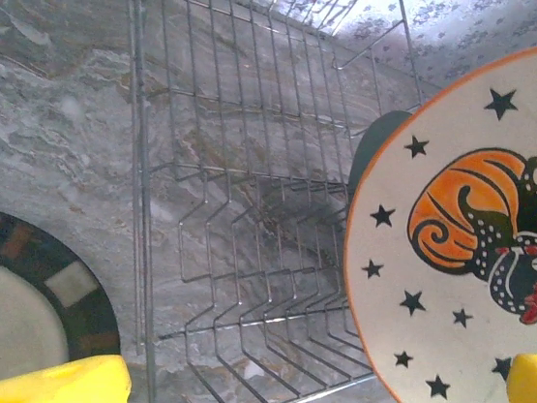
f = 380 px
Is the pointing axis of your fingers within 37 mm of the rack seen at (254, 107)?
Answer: no
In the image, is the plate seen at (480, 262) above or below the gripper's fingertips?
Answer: The plate seen at (480, 262) appears above the gripper's fingertips in the image.
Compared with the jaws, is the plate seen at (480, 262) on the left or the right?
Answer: The answer is right.
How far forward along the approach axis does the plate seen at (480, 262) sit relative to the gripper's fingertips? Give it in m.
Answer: About 0.108 m along the axis.
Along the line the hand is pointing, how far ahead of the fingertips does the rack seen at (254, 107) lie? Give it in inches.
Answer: Roughly 15.6 in ahead of the tips.
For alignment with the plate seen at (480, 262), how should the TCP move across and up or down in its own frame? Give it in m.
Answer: Shift 0.087 m right and 0.030 m down.
